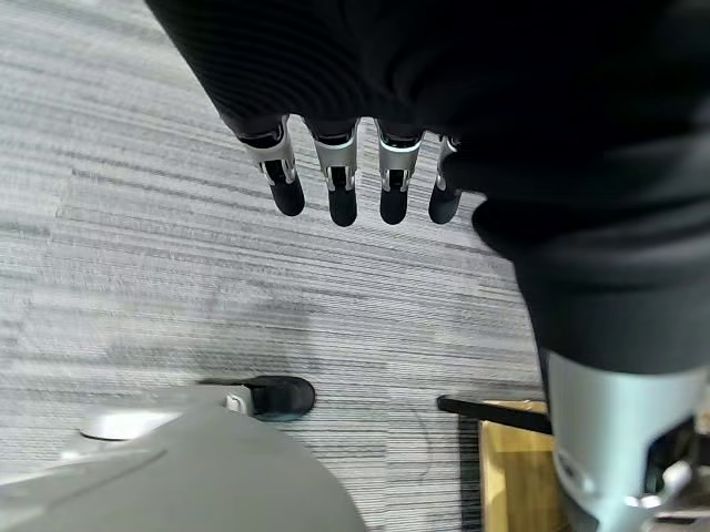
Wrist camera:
1. Need depth of the point at (579, 469) from the camera.
A: 0.163 m B: 0.074 m
B
2. Along the viewing direction, how far away is the point at (653, 479)?
A: 0.066 m B: 0.129 m C: 0.250 m
A
3. Estimate depth: the point at (215, 220).
A: 0.575 m B: 0.302 m C: 1.093 m
A
4. please estimate depth for the point at (260, 161)
A: 0.237 m B: 0.149 m C: 0.094 m
B
